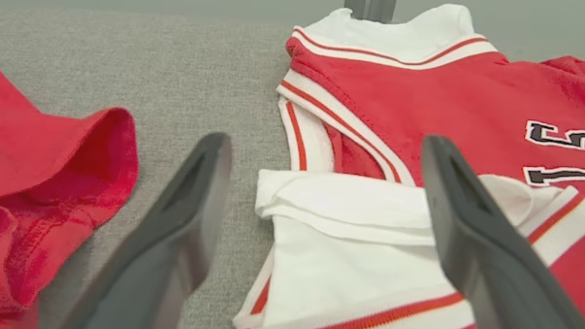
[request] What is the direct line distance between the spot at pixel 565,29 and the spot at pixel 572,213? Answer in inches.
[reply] The distance is about 26.8 in.
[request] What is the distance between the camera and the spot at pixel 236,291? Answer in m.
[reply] Roughly 0.193 m.
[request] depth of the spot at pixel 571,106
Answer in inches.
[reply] The camera is 11.8 in from the spot at pixel 571,106.
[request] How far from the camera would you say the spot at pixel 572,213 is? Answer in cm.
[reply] It's about 20.1 cm away.
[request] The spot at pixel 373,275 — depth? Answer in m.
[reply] The depth is 0.178 m.
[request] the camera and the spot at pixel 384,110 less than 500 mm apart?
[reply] Yes.
